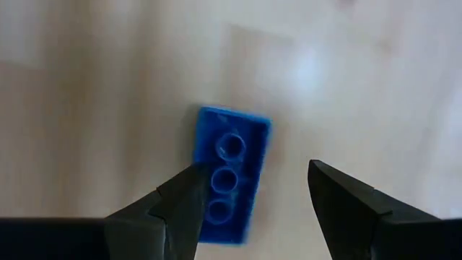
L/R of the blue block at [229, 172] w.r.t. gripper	left
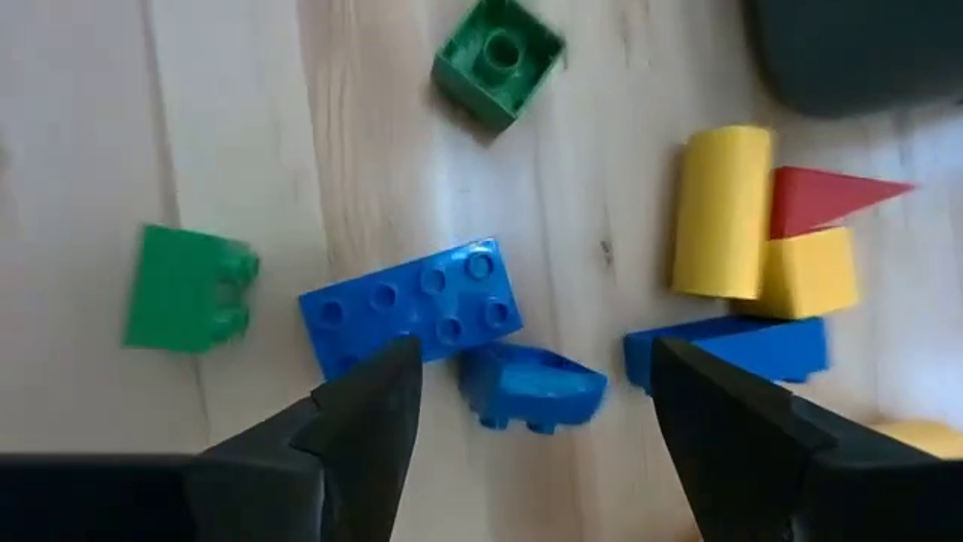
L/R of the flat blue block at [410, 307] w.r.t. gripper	left
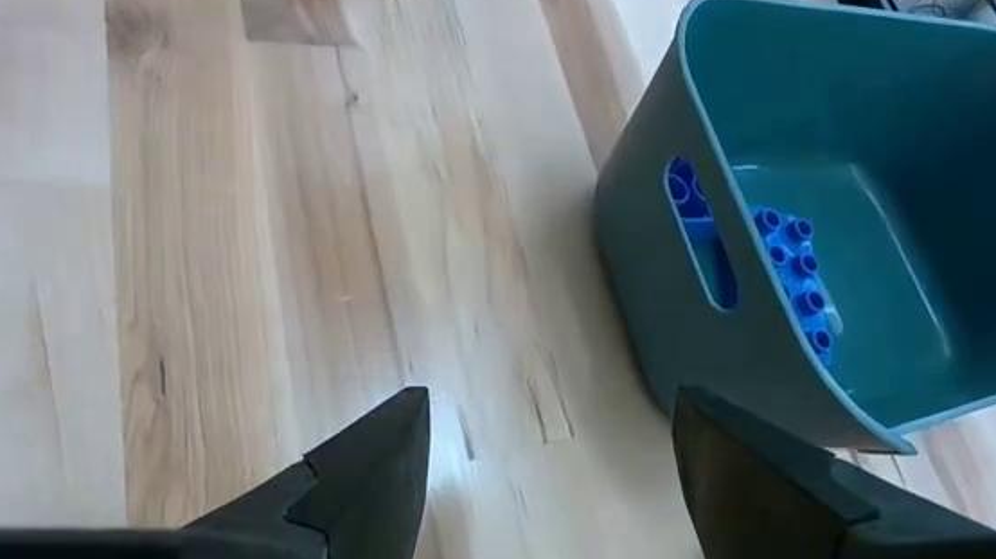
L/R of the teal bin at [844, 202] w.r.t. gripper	right
